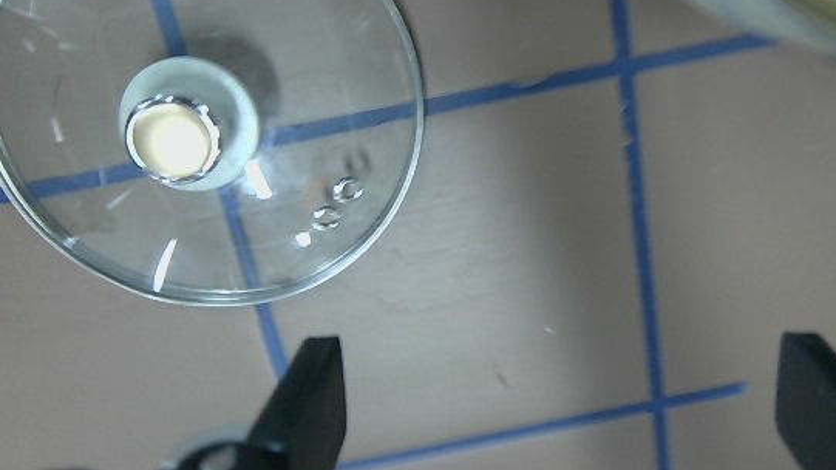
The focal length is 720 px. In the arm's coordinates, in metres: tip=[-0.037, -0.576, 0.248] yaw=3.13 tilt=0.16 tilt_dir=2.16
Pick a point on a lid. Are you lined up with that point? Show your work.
Lid: pixel (210, 87)
Where the gripper would land: (494, 90)
Gap right in the image ≈ -0.139 m
Gap up in the image ≈ 0.016 m
Image right, in the arm's axes = (cos(yaw), sin(yaw)) = (cos(3.13), sin(3.13)) = (-1.000, 0.012)
Image up, in the arm's axes = (-sin(yaw), cos(yaw)) = (-0.012, -1.000)
Move = gap right × image right + gap up × image up = -0.139 × (-1.000, 0.012) + 0.016 × (-0.012, -1.000) = (0.139, -0.018) m
Target = tip + move = (-0.037, -0.576) + (0.139, -0.018) = (0.102, -0.594) m
Distance to move = √(0.139² + (-0.018)²) = 0.140 m
Lined up (within 0.02 m)? 0.140 ≥ 0.02, so no
